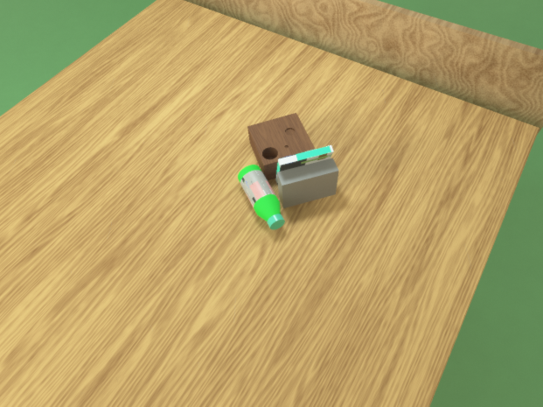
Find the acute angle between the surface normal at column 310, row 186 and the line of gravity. 90 deg
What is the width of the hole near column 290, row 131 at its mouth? 0.8 inches
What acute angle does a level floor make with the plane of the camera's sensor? 33 deg
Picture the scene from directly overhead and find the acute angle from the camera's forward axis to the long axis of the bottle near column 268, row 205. 21 deg
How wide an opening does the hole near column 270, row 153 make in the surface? 1.2 inches
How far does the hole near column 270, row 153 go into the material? 1.1 inches
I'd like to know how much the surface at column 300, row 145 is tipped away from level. 0 deg
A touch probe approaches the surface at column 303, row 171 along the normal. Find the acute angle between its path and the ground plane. 90 deg
